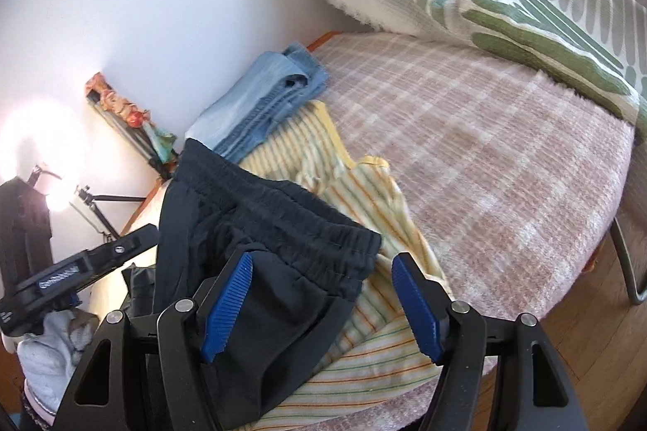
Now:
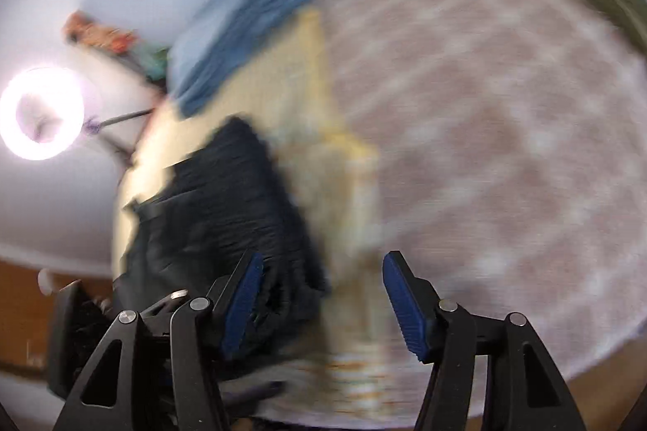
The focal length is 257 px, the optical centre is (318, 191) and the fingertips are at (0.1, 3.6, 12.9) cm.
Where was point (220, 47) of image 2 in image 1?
[248, 126]
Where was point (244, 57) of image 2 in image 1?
[267, 137]
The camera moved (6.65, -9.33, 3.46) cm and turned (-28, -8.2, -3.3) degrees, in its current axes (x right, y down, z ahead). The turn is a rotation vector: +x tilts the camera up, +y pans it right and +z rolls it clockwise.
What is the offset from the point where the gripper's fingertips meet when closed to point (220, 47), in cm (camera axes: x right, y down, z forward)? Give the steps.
Same point in image 1: (248, 126)
Lens distortion: too large to triangulate
Estimated depth ≈ 24.8 cm
Right of the camera ≈ -11.4 cm
Down from the camera ≈ -16.8 cm
Offset = (right, down, depth) − fingertips = (-11.4, -16.8, 24.8) − (0.1, 3.6, 12.9) = (-11.5, -20.4, 11.9) cm
Between the fingers? no
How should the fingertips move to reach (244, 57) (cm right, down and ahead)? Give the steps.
Same point in image 1: (267, 137)
Lens distortion: too large to triangulate
Estimated depth ≈ 25.7 cm
Right of the camera ≈ -8.5 cm
Down from the camera ≈ -15.3 cm
Offset = (right, down, depth) − fingertips = (-8.5, -15.3, 25.7) − (0.1, 3.6, 12.9) = (-8.6, -18.9, 12.8) cm
Between the fingers? no
